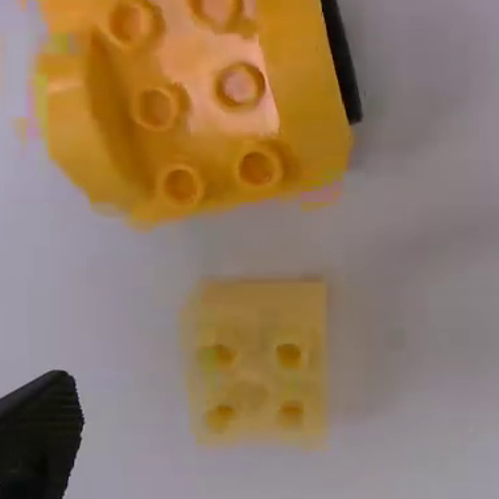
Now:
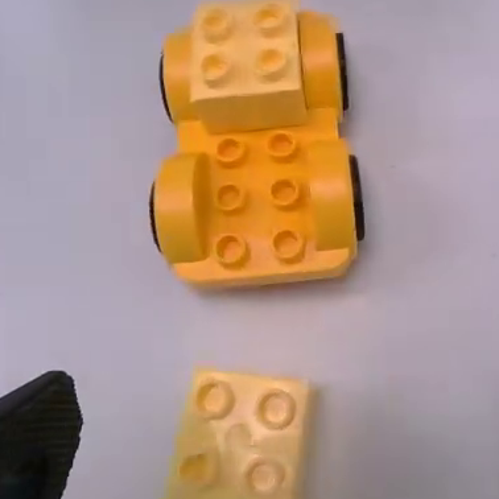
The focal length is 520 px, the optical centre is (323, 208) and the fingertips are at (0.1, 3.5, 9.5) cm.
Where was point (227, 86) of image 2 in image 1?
out of view
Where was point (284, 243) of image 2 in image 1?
[254, 166]
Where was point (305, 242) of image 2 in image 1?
[282, 159]
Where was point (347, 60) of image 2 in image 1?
out of view
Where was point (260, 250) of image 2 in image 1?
[223, 173]
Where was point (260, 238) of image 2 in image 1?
[220, 162]
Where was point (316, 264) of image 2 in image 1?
[301, 181]
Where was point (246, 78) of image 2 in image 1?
out of view
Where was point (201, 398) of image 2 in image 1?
[204, 350]
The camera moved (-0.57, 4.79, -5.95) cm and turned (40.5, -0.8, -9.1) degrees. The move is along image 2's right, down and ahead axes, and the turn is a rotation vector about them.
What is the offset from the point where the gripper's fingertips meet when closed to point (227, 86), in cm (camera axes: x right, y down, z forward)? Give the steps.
Match in image 1: out of view, so can't triangulate
Depth: about 14.5 cm
Right of the camera = (x - centre x) * depth / focal length = (227 - 323) * 14.5 / 520 = -2.7 cm
Down from the camera = (y - centre y) * depth / focal length = (86 - 208) * 14.5 / 520 = -3.4 cm
From the fingertips = (right, down, depth) - fingertips = (-2.7, -3.4, 14.5) - (0.1, 3.5, 9.5) = (-2.8, -6.9, 5.0) cm
If I closed now, would that point be between the fingertips? no
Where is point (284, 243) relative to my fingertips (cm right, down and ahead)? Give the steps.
Match in image 1: (254, 166)
Lens distortion: small
With the camera's turn undone = (254, 166) rotated by (-40.5, 0.8, 9.1) degrees = (222, 568)
Shift in y = 568 - 243 = 325 px
Pixels from centre = 568 - 208 = 360 px
Depth = (focal length * move down - pixels from centre * move ahead) / shift = (520 * 4.79 - 360 * (-5.95)) / 325 = (2490.8 - (-2142)) / 325 = 4632.8 / 325 = 14.3 cm
Right of the camera = (x - centre x) * depth / focal length = (284 - 323) * 14.3 / 520 = -1.1 cm
Down from the camera = (y - centre y) * depth / focal length = (243 - 208) * 14.3 / 520 = 1.0 cm
From the fingertips = (right, down, depth) - fingertips = (-1.1, 1.0, 14.3) - (0.1, 3.5, 9.5) = (-1.2, -2.5, 4.8) cm
If I closed now, would that point be between the fingertips? no
